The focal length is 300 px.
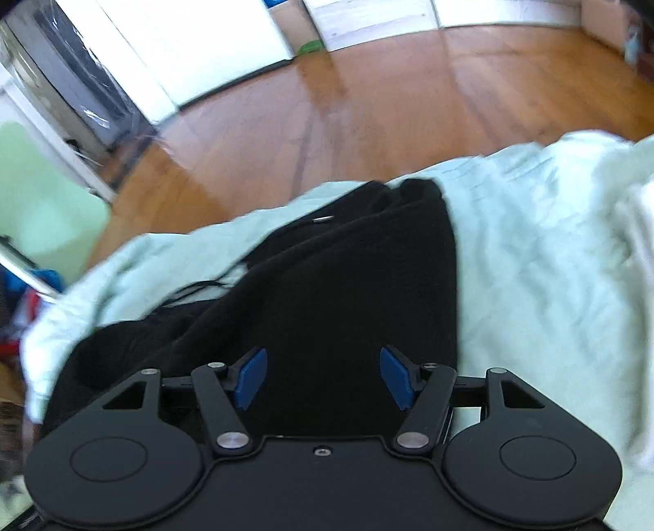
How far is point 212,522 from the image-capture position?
0.120 ft

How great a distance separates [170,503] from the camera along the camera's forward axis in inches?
1.45

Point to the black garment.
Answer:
[348, 294]

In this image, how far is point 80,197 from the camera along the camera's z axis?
85.9 centimetres

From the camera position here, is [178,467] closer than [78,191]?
Yes

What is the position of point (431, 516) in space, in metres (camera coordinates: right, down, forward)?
(0.018, 0.039, 0.037)

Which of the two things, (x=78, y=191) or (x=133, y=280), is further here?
(x=78, y=191)

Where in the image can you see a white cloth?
(637,253)

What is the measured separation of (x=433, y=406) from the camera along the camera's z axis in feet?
0.224

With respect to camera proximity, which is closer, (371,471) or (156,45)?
(371,471)

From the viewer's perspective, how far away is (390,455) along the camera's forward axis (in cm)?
5.2

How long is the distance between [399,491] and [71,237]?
1.211m

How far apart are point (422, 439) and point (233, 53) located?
4.960ft

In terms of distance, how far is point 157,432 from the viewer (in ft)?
0.179

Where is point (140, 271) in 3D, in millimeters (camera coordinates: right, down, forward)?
(-336, -22, 504)

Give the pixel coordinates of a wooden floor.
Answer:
(368,110)

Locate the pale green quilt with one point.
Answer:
(531, 253)

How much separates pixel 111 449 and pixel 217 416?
2.8cm

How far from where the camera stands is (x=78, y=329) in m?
0.450

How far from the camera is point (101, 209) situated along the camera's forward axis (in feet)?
3.138

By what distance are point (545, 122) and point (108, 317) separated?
90.4cm
